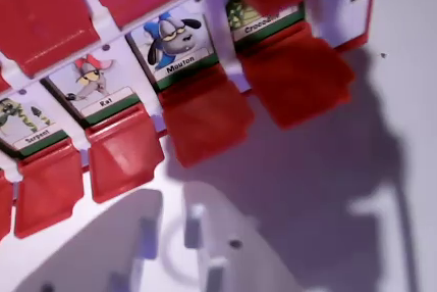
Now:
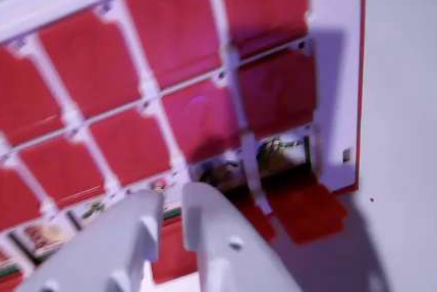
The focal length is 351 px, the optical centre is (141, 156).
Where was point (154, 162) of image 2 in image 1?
[68, 30]
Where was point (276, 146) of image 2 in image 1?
out of view
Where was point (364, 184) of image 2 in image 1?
[373, 35]
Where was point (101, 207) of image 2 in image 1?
[17, 111]
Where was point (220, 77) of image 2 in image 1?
out of view
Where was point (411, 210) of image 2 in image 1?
[431, 64]
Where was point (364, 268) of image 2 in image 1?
[366, 144]
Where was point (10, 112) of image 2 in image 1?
out of view
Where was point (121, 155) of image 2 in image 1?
[11, 24]
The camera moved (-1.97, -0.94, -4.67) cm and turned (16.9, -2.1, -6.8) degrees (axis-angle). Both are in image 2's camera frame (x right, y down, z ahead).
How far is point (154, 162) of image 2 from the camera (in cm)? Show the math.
In image 1: (68, 30)
Lens distortion: small
Without the rotation = (68, 30) rotated by (-16.9, 2.1, 6.8) degrees = (94, 132)
Parallax in x = 94 - 154 = -60 px
Pixels from centre = 94 - 141 = -47 px
Depth = (focal length * move right - pixels from centre * move ahead) / parallax = (351 * (-1.97) - (-47) * (-4.67)) / (-60) = (-691.47 - 219.49) / (-60) = -910.96 / (-60) = 15.2 cm
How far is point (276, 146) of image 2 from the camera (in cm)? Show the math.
In image 1: out of view, so can't triangulate
Estimated depth ~ 16.7 cm
